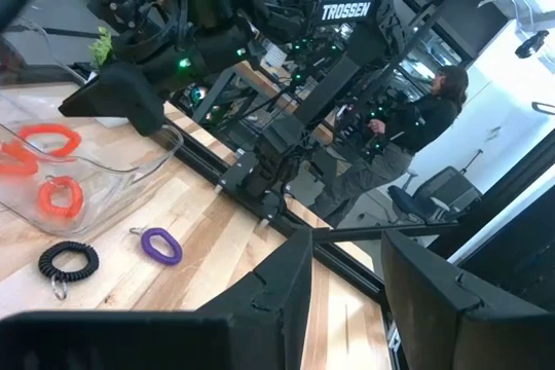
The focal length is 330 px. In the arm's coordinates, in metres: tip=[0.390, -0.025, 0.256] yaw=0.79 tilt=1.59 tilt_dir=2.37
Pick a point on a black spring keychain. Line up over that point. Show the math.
Black spring keychain: pixel (62, 247)
Spot straight below the gripper: below the image
Gap right in the image ~ -0.152 m
Gap up in the image ~ 0.200 m
Image right, in the arm's axes = (cos(yaw), sin(yaw)) = (cos(0.79), sin(0.79)) = (0.704, 0.710)
Image up, in the arm's axes = (-sin(yaw), cos(yaw)) = (-0.710, 0.704)
Move = gap right * image right + gap up * image up = -0.152 * (0.704, 0.710) + 0.200 * (-0.710, 0.704) = (-0.249, 0.033) m
New position = tip + move = (0.390, -0.025) + (-0.249, 0.033) = (0.141, 0.008) m
Distance to move = sqrt((-0.249)**2 + 0.033**2) = 0.251 m
Already lined up (within 0.02 m)? 0.251 >= 0.02, so no
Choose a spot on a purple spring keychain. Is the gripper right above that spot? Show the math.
Purple spring keychain: pixel (155, 231)
Spot straight below the gripper: below the image
Gap right in the image ~ -0.097 m
Gap up in the image ~ 0.295 m
Image right, in the arm's axes = (cos(yaw), sin(yaw)) = (cos(0.79), sin(0.79)) = (0.704, 0.710)
Image up, in the arm's axes = (-sin(yaw), cos(yaw)) = (-0.710, 0.704)
Move = gap right * image right + gap up * image up = -0.097 * (0.704, 0.710) + 0.295 * (-0.710, 0.704) = (-0.278, 0.139) m
New position = tip + move = (0.390, -0.025) + (-0.278, 0.139) = (0.112, 0.114) m
Distance to move = sqrt((-0.278)**2 + 0.139**2) = 0.311 m
Lined up (within 0.02 m)? 0.311 >= 0.02, so no
